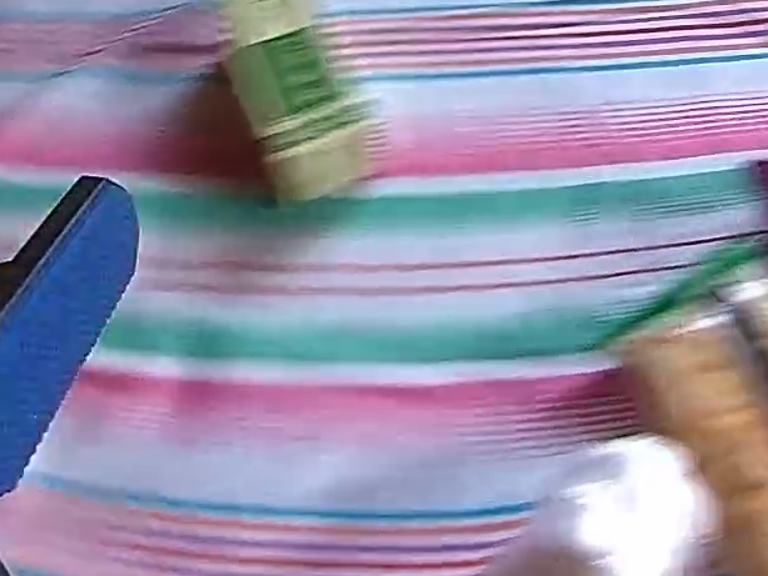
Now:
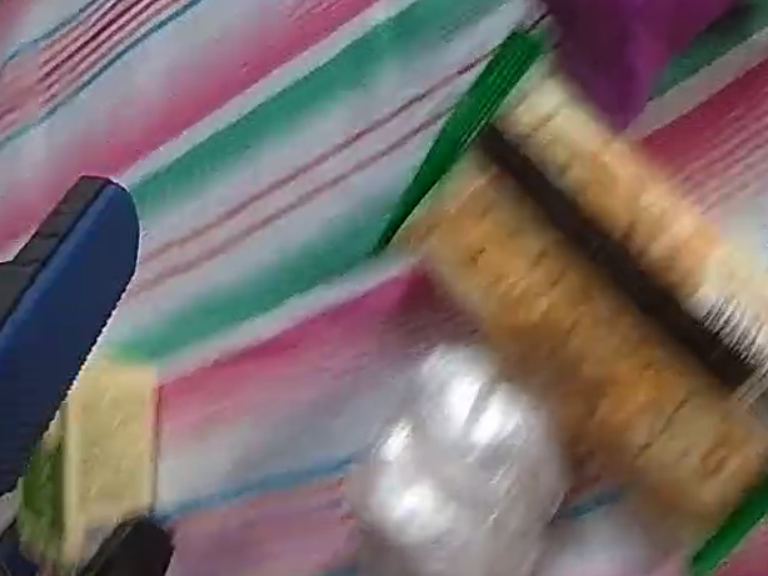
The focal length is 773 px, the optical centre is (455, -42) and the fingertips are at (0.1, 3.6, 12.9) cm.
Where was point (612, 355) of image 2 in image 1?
out of view
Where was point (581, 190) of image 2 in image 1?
out of view
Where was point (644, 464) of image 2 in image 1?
[765, 550]
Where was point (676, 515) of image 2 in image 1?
out of view
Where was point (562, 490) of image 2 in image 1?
[707, 562]
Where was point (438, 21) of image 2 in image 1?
[664, 200]
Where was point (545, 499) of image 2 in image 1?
[695, 567]
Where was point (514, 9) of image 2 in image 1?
[732, 218]
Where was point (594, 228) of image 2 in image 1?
out of view
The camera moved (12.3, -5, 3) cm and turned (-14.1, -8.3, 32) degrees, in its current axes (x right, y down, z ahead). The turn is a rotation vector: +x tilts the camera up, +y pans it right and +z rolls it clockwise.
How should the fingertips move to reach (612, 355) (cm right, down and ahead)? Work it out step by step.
Same point in image 1: out of view, so can't triangulate
Depth by eye ≈ 12.8 cm
Right of the camera ≈ 2.9 cm
Down from the camera ≈ 7.4 cm
From the fingertips = (right, down, depth) − fingertips = (2.9, 7.4, 12.8) − (0.1, 3.6, 12.9) = (2.8, 3.8, -0.1) cm
Between the fingers? no
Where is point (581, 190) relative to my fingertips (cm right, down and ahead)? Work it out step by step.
Same point in image 1: out of view, so can't triangulate
Depth by eye ≈ 14.5 cm
Right of the camera ≈ 2.5 cm
Down from the camera ≈ 4.6 cm
From the fingertips = (right, down, depth) − fingertips = (2.5, 4.6, 14.5) − (0.1, 3.6, 12.9) = (2.4, 1.0, 1.6) cm
Between the fingers? maybe
